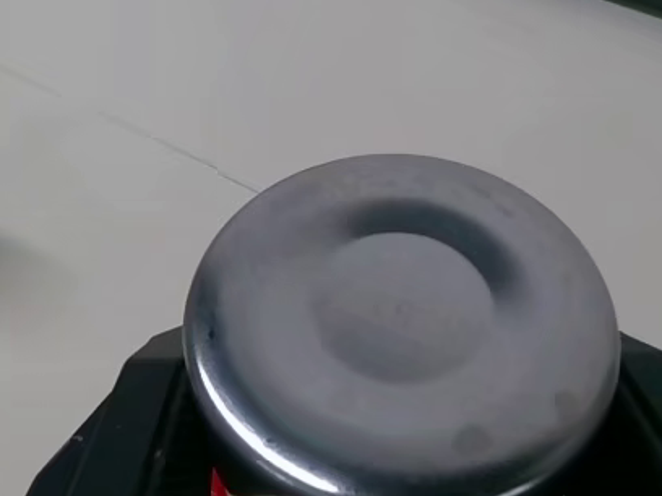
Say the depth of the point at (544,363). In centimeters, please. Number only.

6.5

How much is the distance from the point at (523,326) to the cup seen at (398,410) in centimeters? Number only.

1.7

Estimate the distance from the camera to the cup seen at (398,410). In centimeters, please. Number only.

6.2

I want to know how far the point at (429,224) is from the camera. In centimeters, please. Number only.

7.5

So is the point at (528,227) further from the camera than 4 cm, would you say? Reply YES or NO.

YES

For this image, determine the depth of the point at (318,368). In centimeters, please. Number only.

6.4

